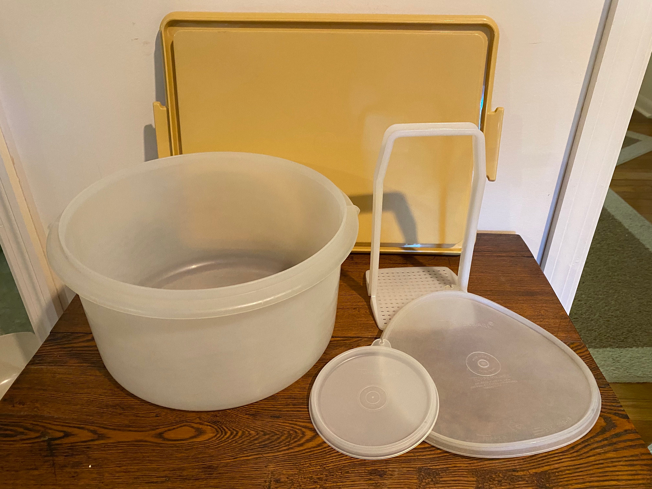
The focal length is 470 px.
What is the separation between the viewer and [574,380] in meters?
0.49

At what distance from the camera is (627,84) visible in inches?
24.4

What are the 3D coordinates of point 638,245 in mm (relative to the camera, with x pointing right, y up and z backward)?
(993, -4, -1479)

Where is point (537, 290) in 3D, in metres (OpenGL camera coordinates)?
(0.29, -0.06, -0.63)

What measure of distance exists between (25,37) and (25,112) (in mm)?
107

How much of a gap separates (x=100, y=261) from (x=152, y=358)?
0.19 meters

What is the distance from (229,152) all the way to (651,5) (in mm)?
557

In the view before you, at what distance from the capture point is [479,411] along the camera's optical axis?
464 millimetres

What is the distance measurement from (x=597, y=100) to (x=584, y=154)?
76mm

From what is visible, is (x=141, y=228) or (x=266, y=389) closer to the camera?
(x=266, y=389)

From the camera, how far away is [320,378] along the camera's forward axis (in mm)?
493

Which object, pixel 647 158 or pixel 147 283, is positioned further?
pixel 647 158

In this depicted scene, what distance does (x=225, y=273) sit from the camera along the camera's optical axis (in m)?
0.65

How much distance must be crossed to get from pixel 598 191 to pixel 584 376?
1.08 ft

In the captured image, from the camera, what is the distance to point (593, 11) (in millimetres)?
587

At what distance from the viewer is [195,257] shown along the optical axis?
0.66m

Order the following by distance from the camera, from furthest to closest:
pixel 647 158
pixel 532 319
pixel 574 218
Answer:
1. pixel 647 158
2. pixel 574 218
3. pixel 532 319

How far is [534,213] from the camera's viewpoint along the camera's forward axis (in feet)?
2.43

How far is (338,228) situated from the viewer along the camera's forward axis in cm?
50

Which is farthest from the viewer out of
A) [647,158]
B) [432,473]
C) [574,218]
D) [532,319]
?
[647,158]

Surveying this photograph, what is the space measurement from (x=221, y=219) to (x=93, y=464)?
1.07 feet

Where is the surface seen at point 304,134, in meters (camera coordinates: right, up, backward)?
(-0.03, 0.15, -0.63)
